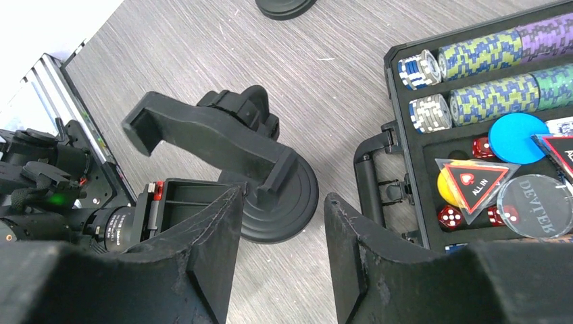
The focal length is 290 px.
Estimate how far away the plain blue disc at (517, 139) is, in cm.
28.4
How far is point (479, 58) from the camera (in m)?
0.293
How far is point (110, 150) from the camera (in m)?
0.552
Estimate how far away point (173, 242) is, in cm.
8.0
